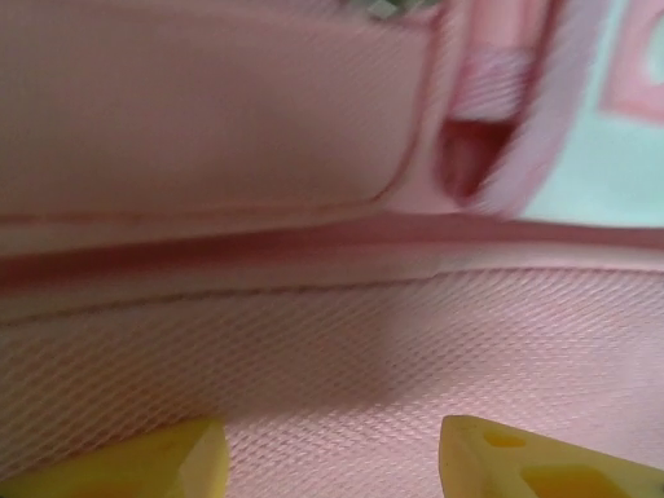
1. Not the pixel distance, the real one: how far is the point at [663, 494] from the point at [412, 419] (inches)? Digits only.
1.7
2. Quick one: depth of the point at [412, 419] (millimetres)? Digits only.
97
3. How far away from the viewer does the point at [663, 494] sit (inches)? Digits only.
2.5
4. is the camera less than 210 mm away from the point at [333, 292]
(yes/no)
yes
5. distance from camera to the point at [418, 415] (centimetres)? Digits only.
9.7
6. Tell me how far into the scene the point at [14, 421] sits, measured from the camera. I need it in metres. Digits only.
0.072
